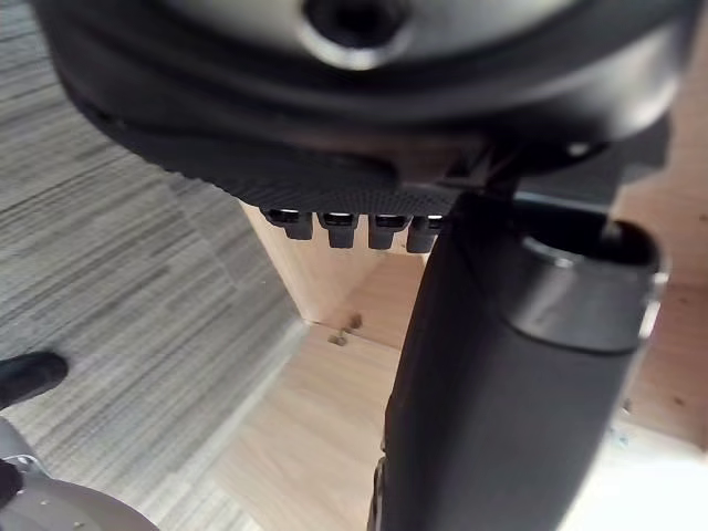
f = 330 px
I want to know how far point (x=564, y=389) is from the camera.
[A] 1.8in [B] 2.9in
A
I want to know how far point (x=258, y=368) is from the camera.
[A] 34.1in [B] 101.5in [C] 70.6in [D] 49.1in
A
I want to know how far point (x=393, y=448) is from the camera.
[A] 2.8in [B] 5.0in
A
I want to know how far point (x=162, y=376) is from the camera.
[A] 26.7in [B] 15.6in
A
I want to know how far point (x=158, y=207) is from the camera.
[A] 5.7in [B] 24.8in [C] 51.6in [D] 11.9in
B
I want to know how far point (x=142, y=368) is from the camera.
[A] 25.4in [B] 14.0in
A
